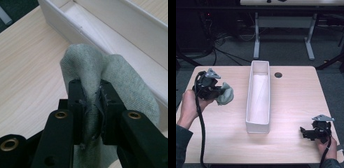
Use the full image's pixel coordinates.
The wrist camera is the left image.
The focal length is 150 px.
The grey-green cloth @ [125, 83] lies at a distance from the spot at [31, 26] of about 15 inches.
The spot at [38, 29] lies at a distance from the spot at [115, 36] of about 8 inches.
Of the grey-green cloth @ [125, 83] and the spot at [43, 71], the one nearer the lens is the grey-green cloth @ [125, 83].
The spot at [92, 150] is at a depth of 4 inches.
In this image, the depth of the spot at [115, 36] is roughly 15 inches.
